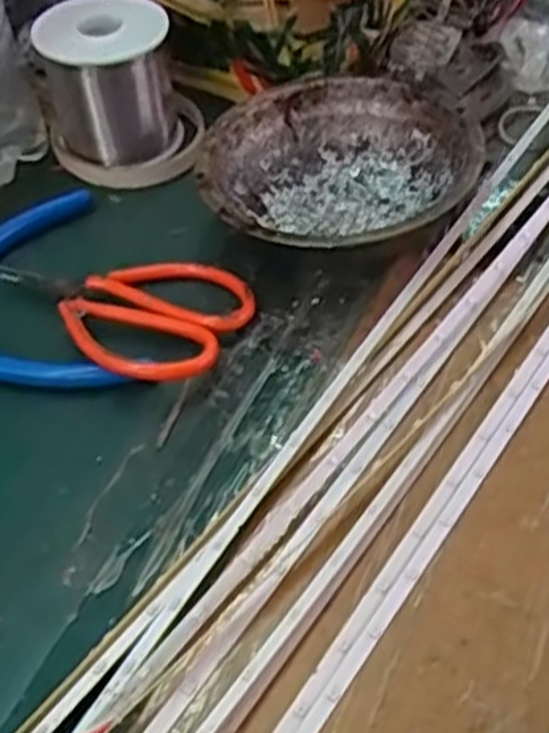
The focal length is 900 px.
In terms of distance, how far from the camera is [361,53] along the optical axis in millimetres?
503

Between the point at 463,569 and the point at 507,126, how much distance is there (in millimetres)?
283

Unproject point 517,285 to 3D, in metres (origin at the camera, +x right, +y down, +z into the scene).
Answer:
(0.110, -0.036, 0.406)

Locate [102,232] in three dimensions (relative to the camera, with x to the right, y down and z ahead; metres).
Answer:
(-0.086, -0.067, 0.459)

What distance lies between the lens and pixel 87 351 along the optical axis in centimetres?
37.3

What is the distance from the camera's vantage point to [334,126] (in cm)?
46.5

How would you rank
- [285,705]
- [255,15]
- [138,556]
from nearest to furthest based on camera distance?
[285,705] → [138,556] → [255,15]

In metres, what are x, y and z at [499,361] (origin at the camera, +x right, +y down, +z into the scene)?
(0.092, -0.002, 0.369)

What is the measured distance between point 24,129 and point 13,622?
0.930 feet

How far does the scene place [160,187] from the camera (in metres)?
0.469

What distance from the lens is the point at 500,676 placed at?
277 millimetres

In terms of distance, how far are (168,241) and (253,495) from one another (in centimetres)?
17.3

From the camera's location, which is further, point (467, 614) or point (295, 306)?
point (295, 306)

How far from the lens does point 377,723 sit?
26.9 cm

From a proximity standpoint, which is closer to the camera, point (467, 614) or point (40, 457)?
point (467, 614)

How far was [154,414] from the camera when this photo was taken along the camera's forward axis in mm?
366

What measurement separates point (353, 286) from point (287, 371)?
5.7cm

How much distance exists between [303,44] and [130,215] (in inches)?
5.04

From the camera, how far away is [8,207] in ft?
1.560

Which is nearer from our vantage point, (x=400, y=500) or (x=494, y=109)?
(x=400, y=500)

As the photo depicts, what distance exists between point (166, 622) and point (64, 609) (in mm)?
39

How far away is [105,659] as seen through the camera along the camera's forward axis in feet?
0.943

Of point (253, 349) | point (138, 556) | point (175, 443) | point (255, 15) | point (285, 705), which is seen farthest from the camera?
point (255, 15)
